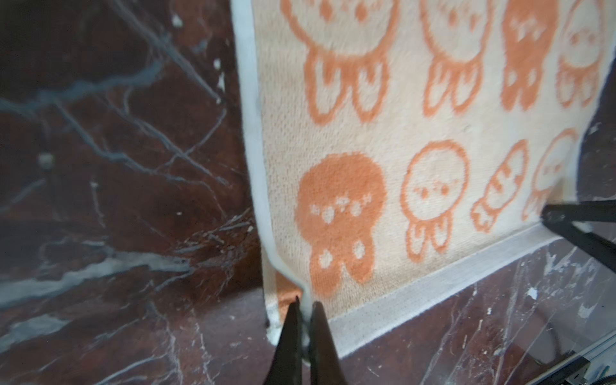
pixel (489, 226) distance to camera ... 15 cm
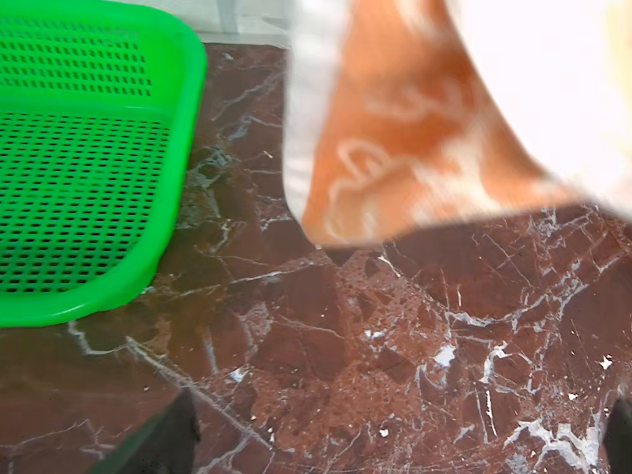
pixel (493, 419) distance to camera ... 35 cm
